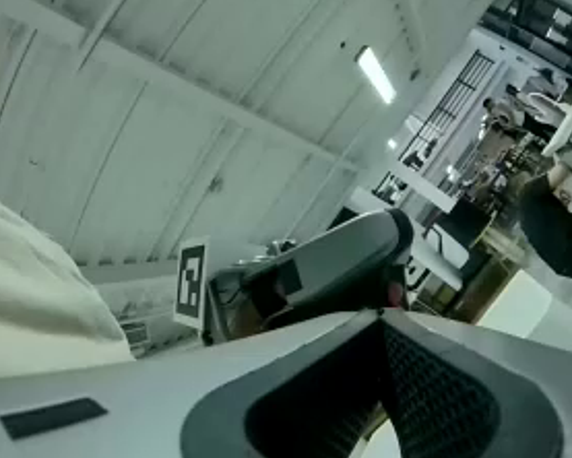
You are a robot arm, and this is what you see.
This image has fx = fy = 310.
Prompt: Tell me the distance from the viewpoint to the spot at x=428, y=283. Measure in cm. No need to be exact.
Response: 448 cm

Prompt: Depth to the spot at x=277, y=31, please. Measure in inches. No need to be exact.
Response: 83 in

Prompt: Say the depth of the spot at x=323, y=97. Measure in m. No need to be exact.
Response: 3.05 m

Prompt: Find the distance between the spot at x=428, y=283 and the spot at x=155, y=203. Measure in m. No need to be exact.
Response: 3.83 m

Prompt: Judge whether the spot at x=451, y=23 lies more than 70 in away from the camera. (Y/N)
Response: Y

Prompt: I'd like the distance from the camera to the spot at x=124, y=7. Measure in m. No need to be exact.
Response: 1.40 m

